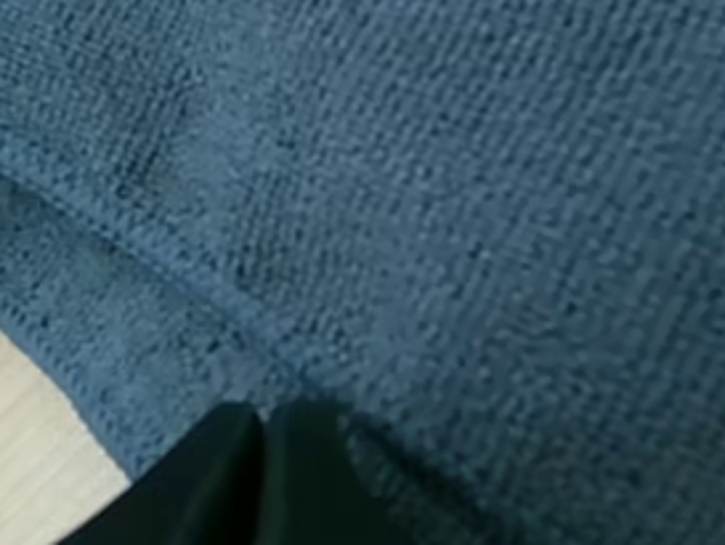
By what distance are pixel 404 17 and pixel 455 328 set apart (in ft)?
0.13

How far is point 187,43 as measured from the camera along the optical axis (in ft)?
0.47

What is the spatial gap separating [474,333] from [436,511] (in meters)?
0.02

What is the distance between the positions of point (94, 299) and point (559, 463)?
73 mm

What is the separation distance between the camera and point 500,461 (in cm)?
11.4

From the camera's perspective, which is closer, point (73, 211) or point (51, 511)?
point (73, 211)

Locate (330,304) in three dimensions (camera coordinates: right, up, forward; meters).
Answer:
(-0.004, -0.004, 0.127)

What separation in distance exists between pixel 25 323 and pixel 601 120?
0.09m

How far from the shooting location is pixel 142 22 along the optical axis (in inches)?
5.71

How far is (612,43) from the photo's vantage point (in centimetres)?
11.3

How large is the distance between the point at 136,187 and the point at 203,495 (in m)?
0.07

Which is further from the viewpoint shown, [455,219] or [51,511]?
[51,511]

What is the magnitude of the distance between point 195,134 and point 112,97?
16 mm

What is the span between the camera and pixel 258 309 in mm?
133

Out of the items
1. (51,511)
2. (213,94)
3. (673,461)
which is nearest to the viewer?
(673,461)

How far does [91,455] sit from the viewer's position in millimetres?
185

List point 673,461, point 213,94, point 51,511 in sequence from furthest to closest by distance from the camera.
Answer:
point 51,511 > point 213,94 > point 673,461

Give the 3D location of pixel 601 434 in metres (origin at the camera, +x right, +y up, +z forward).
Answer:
(0.025, -0.017, 0.109)

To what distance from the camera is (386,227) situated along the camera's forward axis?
0.407 feet

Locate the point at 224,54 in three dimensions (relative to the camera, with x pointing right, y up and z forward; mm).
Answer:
(-19, 30, 139)

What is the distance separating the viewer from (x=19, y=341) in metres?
0.16

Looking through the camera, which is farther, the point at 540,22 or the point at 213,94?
the point at 213,94

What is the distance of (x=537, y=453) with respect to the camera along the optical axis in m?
0.11
